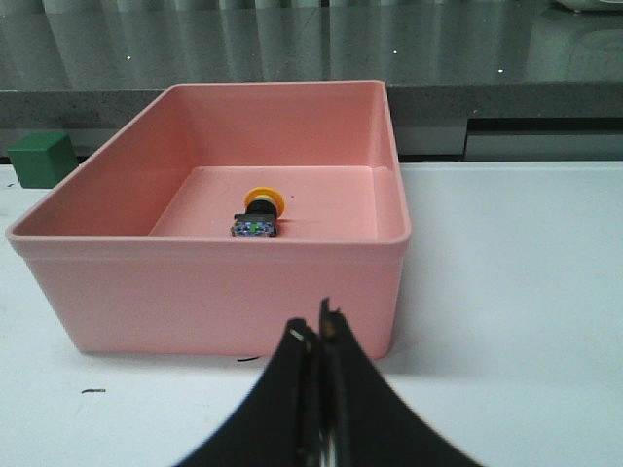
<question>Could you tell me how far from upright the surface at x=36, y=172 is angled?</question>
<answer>0 degrees</answer>
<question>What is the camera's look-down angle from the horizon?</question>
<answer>33 degrees</answer>
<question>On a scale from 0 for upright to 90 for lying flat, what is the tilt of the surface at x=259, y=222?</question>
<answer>83 degrees</answer>
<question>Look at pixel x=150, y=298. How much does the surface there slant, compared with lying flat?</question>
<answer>87 degrees</answer>
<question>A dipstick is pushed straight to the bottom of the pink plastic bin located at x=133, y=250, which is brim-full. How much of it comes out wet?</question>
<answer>3.8 in</answer>
